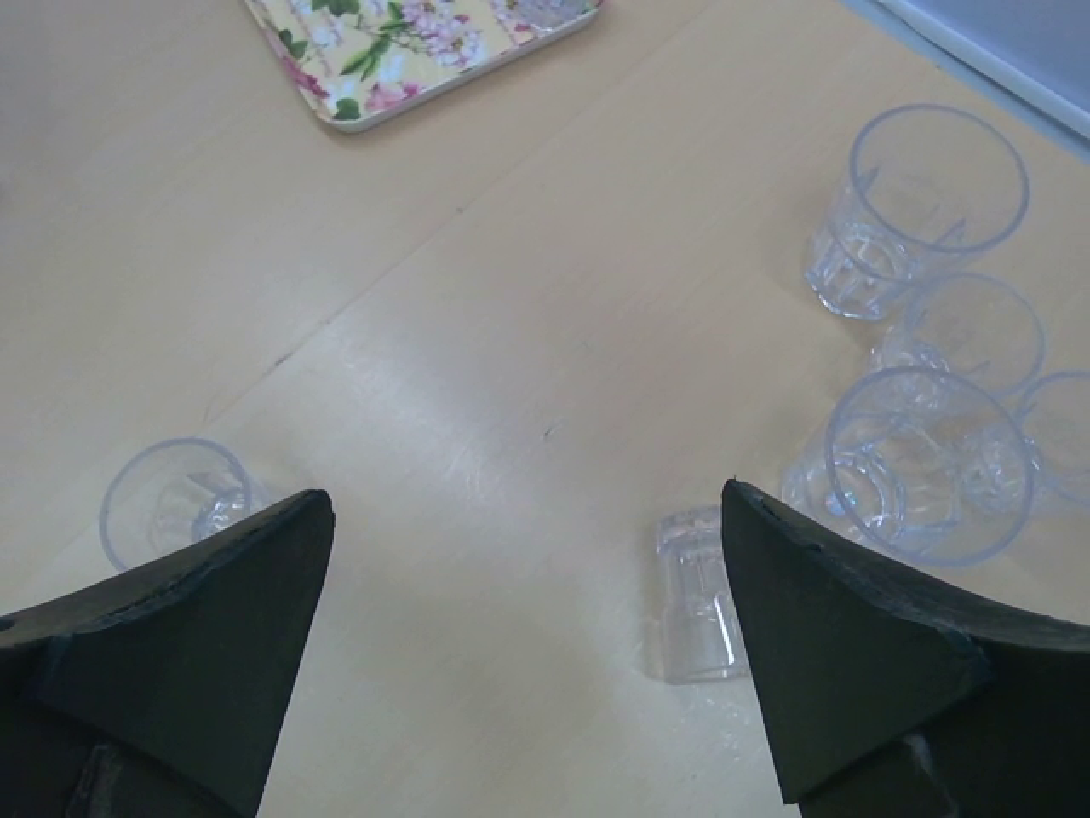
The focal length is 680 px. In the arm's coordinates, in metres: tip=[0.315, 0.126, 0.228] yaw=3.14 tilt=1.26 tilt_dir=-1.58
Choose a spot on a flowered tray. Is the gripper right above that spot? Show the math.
Flowered tray: pixel (365, 60)
Going straight down, the gripper lands at: (536, 605)
Gap right in the picture ≈ -0.113 m
Gap up in the picture ≈ 0.349 m
Picture right, in the arm's axes = (cos(yaw), sin(yaw)) = (cos(3.14), sin(3.14)) = (-1.000, 0.002)
Picture up, in the arm's axes = (-sin(yaw), cos(yaw)) = (-0.002, -1.000)
Move = gap right · picture right + gap up · picture up = -0.113 · (-1.000, 0.002) + 0.349 · (-0.002, -1.000) = (0.112, -0.349) m
New position = tip + move = (0.315, 0.126) + (0.112, -0.349) = (0.427, -0.223) m
Length of the move = √(0.112² + (-0.349)²) = 0.367 m
Lined up (within 0.02 m)? 0.367 ≥ 0.02, so no
